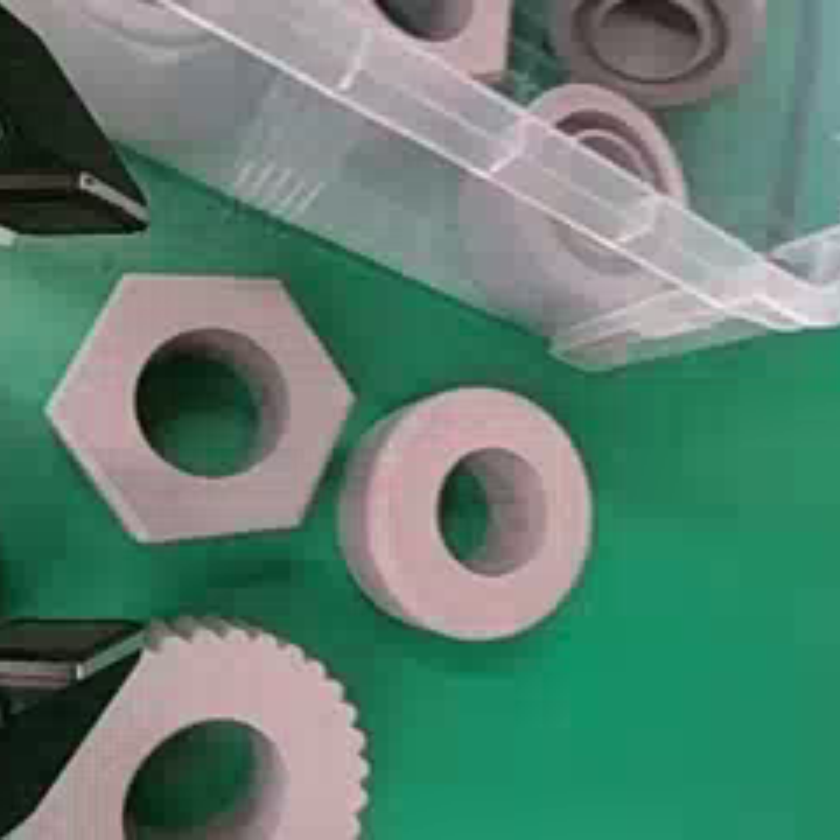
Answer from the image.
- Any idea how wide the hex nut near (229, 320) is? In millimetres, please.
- 94 mm
